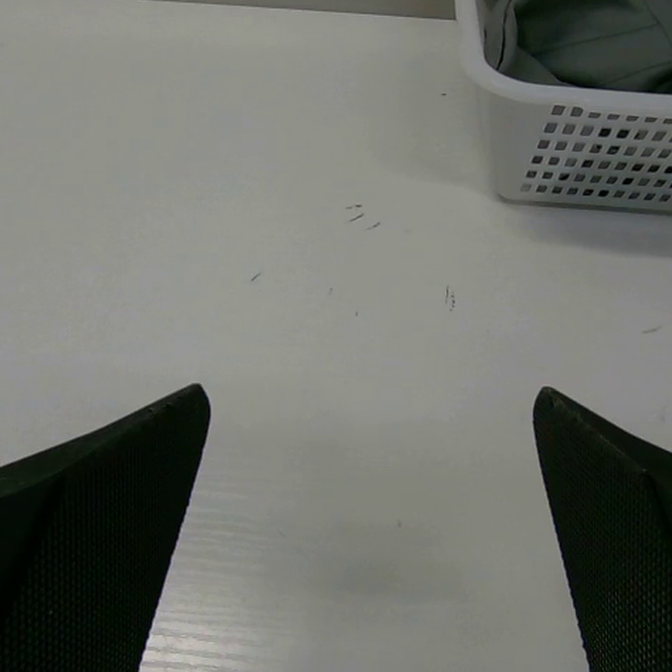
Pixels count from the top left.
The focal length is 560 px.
fingertips to the basket located at <566, 143>, forward component along the gripper's pointing direction only (inches)? Approximately 8.2 inches
Left or right of the gripper: the basket located at <566, 143>? Right
